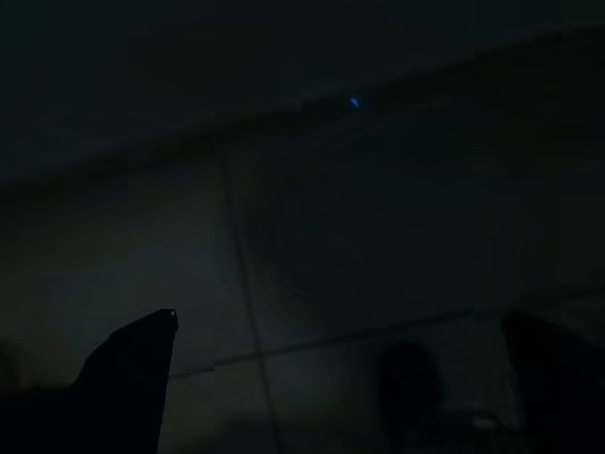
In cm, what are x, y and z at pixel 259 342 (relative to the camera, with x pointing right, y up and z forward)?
(-5.1, -13.8, 63.9)

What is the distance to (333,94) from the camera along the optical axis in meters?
0.632

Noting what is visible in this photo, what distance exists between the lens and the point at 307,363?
0.628 metres

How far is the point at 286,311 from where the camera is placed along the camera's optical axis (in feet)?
2.094

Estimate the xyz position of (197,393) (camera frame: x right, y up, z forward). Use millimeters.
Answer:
(-127, -202, 643)

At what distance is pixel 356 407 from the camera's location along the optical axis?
0.616m

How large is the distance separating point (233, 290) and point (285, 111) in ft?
0.723

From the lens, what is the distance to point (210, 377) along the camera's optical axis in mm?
642

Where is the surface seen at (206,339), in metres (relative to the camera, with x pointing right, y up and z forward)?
(-0.116, -0.137, 0.649)

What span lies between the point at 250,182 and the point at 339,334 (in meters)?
0.209

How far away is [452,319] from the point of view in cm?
60.6

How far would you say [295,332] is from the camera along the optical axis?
63.4 cm

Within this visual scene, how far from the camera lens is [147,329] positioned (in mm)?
98

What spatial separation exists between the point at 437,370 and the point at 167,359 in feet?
1.800

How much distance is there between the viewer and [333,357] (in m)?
0.625

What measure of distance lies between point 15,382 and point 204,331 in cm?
26.0
